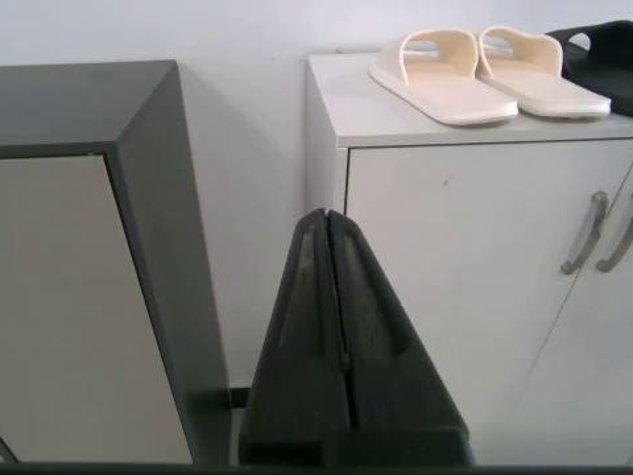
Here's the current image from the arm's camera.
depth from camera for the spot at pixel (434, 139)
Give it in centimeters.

36.3

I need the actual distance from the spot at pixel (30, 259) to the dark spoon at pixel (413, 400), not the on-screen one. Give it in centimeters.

Not in view

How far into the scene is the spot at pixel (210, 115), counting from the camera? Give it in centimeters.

57.6

